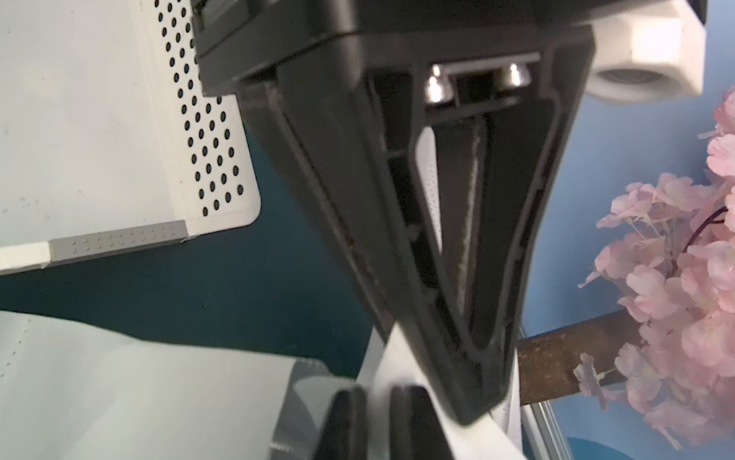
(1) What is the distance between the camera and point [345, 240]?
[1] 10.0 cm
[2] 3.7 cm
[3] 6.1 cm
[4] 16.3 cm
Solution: [1] 10.0 cm
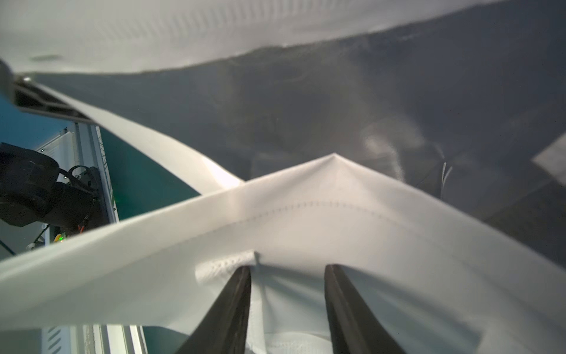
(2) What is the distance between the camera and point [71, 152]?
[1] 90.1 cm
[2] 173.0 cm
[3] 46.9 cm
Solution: [3] 46.9 cm
